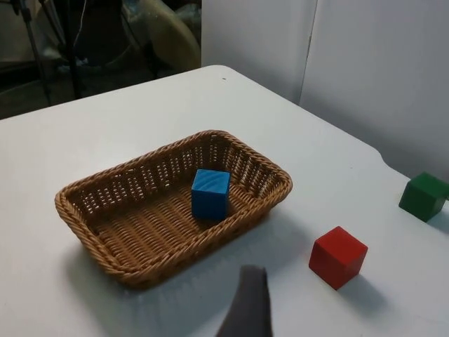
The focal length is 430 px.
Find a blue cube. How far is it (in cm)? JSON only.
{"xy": [211, 184], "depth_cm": 60.9}
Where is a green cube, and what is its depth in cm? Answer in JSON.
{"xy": [426, 192], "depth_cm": 65.3}
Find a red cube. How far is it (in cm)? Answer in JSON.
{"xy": [337, 258], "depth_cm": 53.4}
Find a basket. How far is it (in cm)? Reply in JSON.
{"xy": [127, 212], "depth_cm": 63.7}
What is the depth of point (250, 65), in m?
1.129
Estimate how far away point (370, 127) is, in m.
0.888
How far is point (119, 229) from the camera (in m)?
0.607
